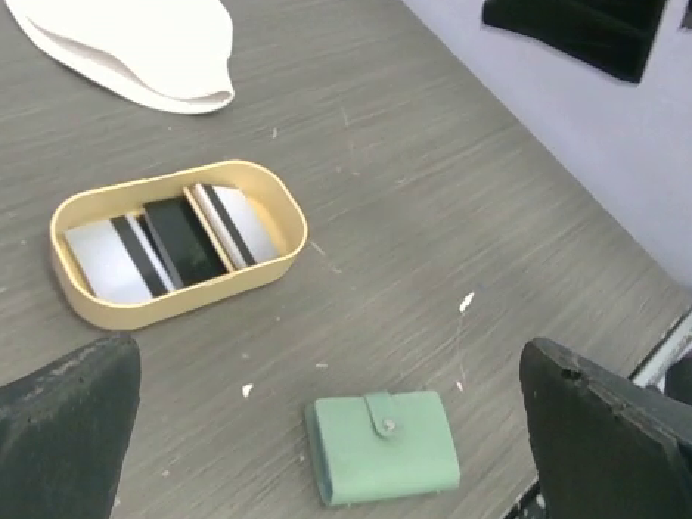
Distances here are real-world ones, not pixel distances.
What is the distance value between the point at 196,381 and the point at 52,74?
0.31 metres

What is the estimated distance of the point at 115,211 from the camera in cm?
48.1

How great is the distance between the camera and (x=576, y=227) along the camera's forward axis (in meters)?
0.70

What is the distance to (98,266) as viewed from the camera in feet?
1.49

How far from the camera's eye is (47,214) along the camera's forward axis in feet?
1.56

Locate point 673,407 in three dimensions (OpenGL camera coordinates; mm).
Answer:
(50, -23, -96)

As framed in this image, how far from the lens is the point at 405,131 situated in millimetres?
683

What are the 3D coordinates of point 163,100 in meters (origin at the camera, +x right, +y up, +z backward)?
(-0.166, 0.143, -0.577)

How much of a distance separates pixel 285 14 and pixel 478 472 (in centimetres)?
52.6

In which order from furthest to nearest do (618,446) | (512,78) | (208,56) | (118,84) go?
(512,78), (208,56), (118,84), (618,446)

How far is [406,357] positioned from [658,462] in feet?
1.46

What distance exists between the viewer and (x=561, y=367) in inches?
4.80

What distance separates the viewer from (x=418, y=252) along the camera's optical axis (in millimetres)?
594

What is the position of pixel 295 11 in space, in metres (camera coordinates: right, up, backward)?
(-0.057, 0.283, -0.729)

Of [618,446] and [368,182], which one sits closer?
[618,446]

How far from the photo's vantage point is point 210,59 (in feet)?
1.99

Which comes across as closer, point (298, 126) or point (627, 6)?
point (627, 6)

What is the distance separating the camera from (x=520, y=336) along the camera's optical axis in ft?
1.91

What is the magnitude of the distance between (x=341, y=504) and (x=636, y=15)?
33.8 centimetres

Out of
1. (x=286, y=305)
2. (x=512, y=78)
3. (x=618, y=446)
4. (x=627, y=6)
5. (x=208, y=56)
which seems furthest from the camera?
(x=512, y=78)

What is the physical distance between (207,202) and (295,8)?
0.34 metres

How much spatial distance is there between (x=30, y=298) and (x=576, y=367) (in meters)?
0.41

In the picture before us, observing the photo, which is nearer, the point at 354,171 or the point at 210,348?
the point at 210,348
